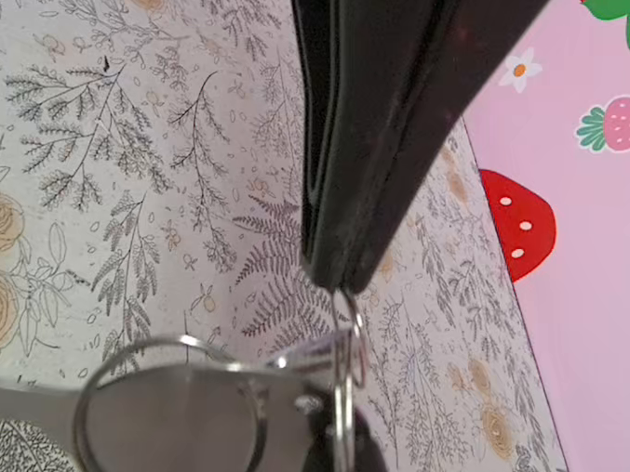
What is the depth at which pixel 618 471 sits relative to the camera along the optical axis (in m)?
0.607

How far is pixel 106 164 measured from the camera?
14.31 inches

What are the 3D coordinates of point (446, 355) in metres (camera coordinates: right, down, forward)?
(0.110, 0.088, 0.536)

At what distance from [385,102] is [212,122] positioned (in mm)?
368

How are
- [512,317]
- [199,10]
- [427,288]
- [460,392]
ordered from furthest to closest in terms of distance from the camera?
[512,317]
[427,288]
[460,392]
[199,10]

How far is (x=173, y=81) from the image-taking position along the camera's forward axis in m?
0.433

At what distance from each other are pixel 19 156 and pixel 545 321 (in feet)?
1.853

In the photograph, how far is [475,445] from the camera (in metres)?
0.509

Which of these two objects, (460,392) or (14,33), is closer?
(14,33)

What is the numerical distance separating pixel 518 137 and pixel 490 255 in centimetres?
18.9

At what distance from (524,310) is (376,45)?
682 mm

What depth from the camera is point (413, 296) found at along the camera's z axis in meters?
0.539

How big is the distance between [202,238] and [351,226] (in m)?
0.299

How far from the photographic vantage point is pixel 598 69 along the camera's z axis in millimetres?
741

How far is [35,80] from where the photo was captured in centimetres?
35.1

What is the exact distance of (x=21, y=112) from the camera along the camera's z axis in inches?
13.23

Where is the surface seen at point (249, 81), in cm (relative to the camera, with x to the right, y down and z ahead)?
(-5.2, -12.1, 50.1)

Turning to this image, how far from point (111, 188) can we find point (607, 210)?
1.793 ft

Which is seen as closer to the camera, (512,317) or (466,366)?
(466,366)

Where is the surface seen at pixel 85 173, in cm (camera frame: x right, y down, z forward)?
(-12.6, -3.5, 35.1)

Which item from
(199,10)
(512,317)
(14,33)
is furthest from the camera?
(512,317)

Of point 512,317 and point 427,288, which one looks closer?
point 427,288

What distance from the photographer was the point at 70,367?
30.4 cm
